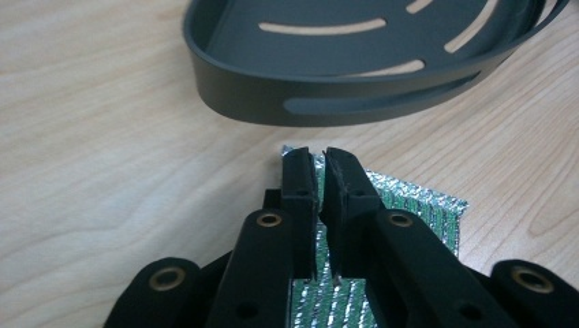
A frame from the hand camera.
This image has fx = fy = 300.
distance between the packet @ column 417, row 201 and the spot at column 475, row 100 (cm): 9.2
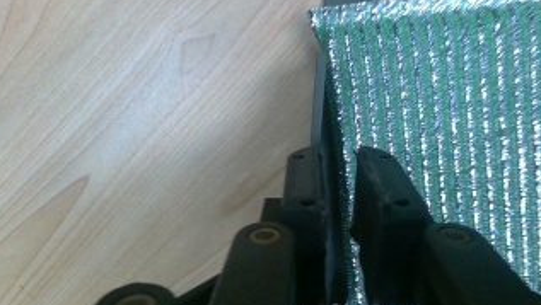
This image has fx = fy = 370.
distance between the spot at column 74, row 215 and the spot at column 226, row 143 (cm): 7.8
